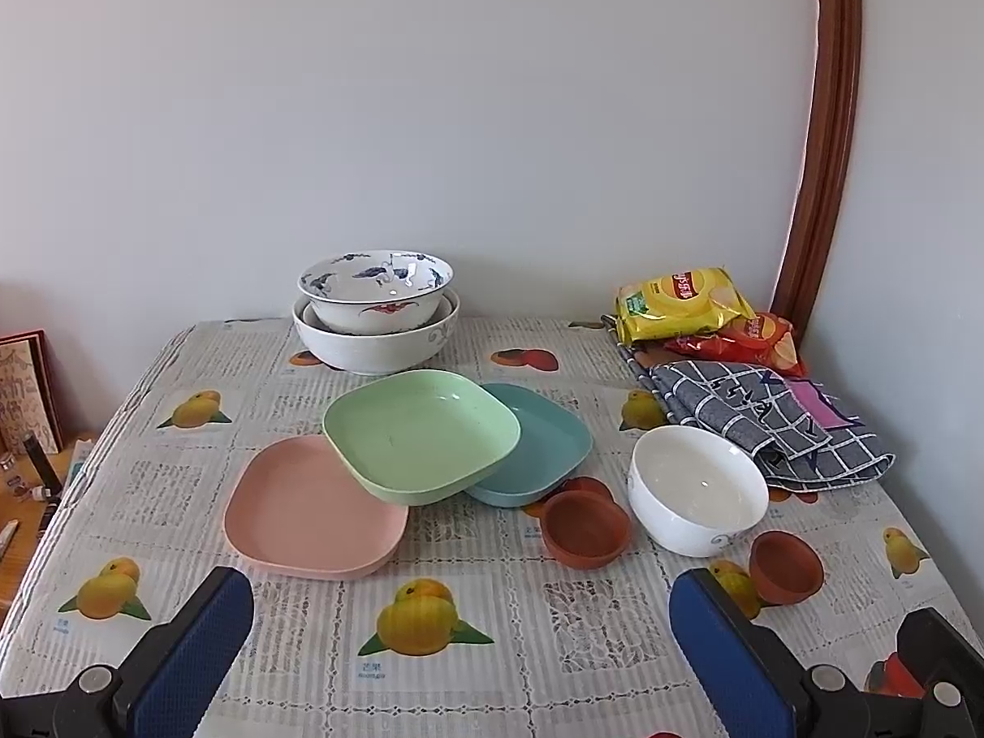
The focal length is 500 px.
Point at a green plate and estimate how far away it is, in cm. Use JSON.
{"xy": [419, 438], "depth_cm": 42.6}
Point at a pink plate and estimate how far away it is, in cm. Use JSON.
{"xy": [297, 515], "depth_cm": 38.0}
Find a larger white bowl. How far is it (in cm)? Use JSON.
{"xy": [364, 354], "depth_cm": 51.1}
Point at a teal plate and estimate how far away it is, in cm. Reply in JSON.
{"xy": [554, 446], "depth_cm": 46.8}
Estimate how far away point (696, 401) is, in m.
0.468
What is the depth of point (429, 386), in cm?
45.7
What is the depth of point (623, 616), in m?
0.330
